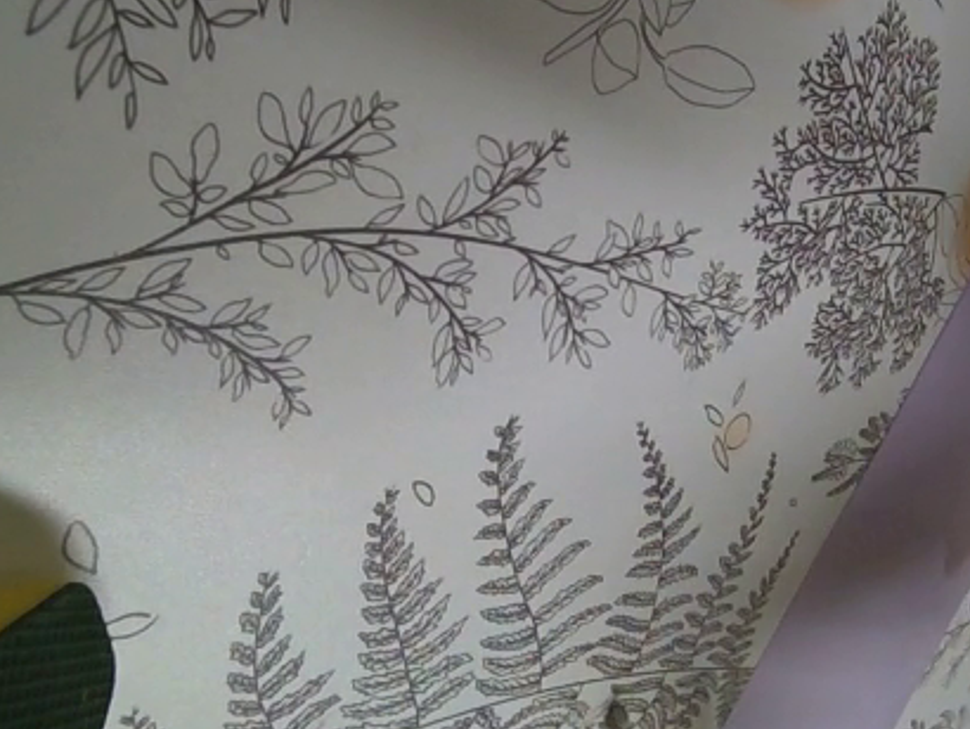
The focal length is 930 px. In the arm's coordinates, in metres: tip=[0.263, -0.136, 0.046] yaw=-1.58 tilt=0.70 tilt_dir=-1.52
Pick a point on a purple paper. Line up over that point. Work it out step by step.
Purple paper: pixel (850, 649)
Spot straight below the gripper: (380, 472)
Gap right in the image ~ 0.128 m
Gap up in the image ~ -0.116 m
Image right, in the arm's axes = (cos(yaw), sin(yaw)) = (cos(-1.58), sin(-1.58)) = (-0.009, -1.000)
Image up, in the arm's axes = (-sin(yaw), cos(yaw)) = (1.000, -0.009)
Move = gap right * image right + gap up * image up = 0.128 * (-0.009, -1.000) + (-0.116) * (1.000, -0.009) = (-0.117, -0.127) m
Target = tip + move = (0.263, -0.136) + (-0.117, -0.127) = (0.146, -0.263) m
Length of the move = sqrt((-0.117)**2 + (-0.127)**2) = 0.173 m
Lined up already (within 0.02 m)? 0.173 >= 0.02, so no
